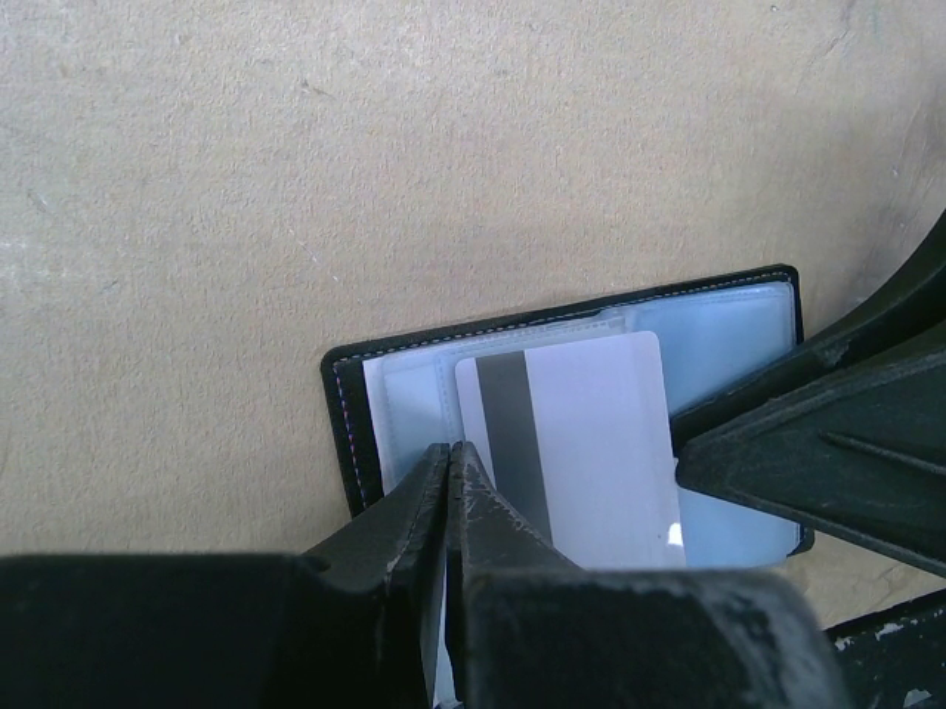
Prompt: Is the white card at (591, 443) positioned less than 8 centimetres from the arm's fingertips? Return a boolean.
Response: True

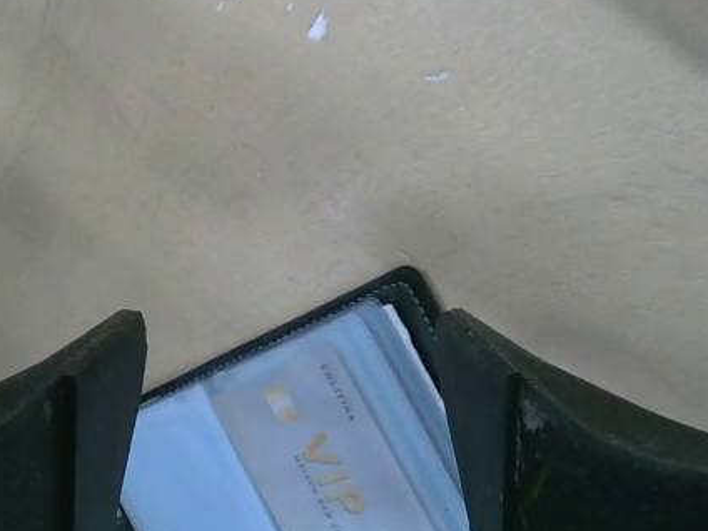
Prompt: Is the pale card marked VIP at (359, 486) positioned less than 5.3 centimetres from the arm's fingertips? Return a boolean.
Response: False

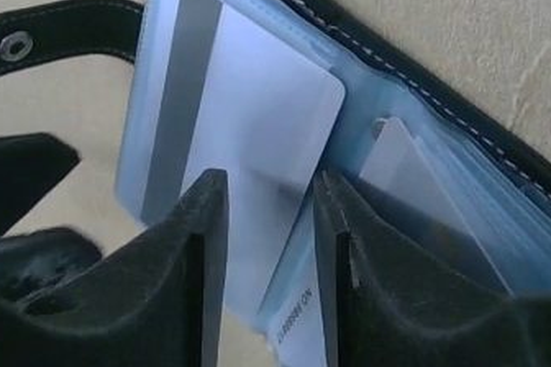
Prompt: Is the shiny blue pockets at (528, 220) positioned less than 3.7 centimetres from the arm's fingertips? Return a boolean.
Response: False

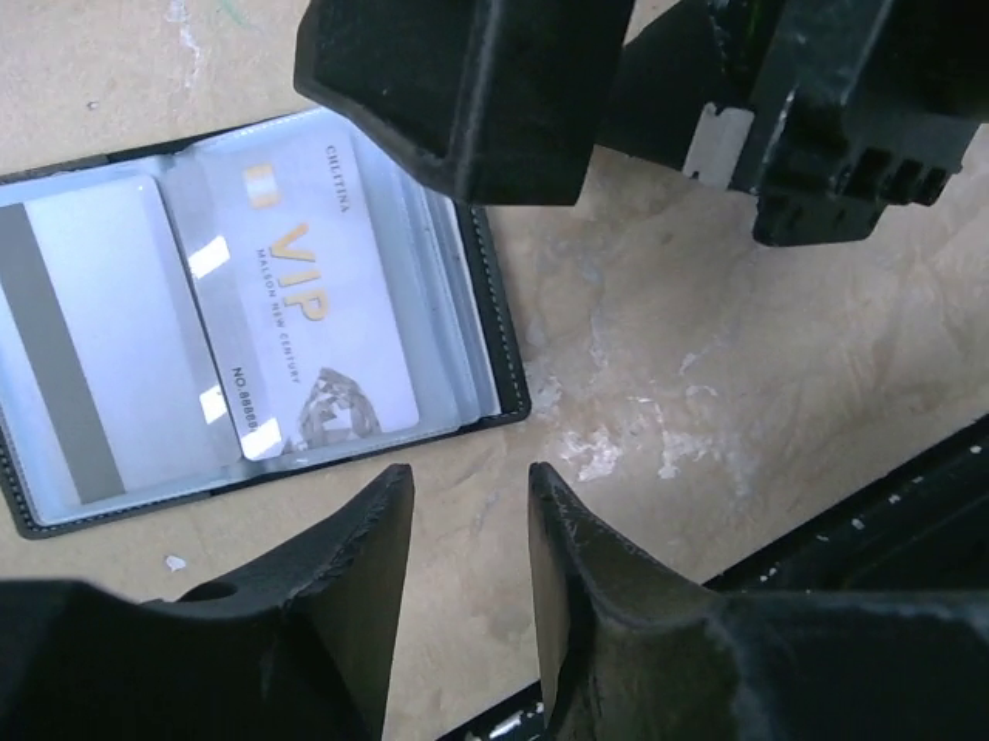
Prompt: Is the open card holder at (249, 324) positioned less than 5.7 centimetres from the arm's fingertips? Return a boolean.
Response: False

